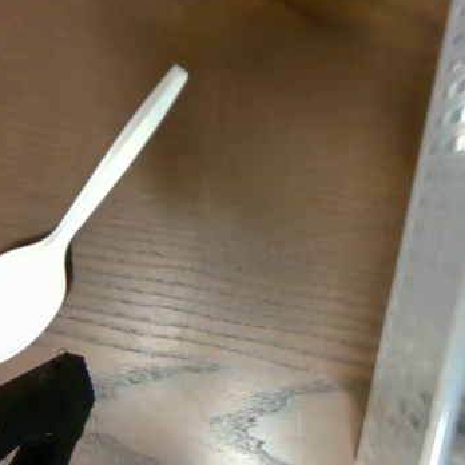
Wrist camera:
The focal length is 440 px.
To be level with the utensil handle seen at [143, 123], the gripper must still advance 140 mm.
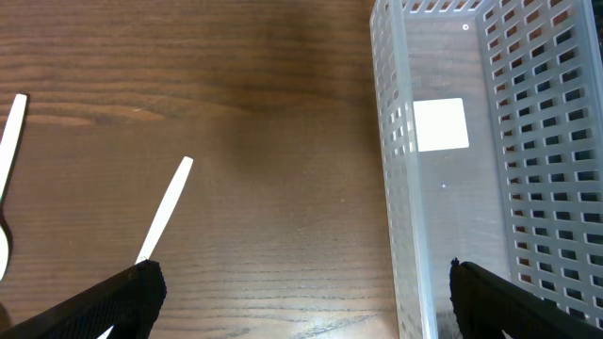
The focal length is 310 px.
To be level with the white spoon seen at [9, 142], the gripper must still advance 168 mm.
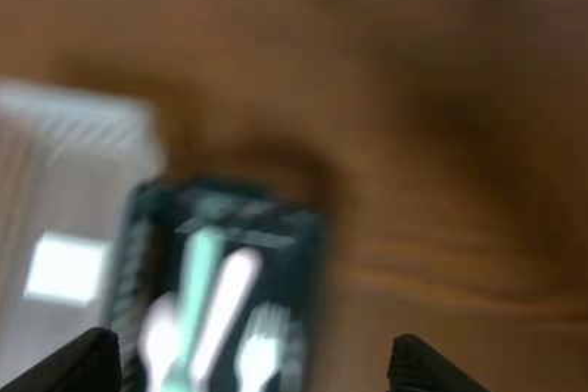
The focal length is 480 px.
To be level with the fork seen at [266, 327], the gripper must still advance 208 mm.
